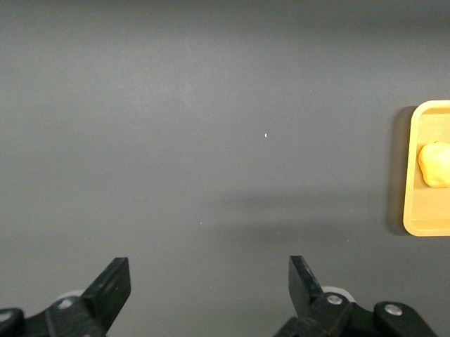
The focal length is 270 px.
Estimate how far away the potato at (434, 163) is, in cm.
52.2
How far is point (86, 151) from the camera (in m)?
0.536
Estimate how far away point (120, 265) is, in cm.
13.9
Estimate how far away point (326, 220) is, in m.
0.557
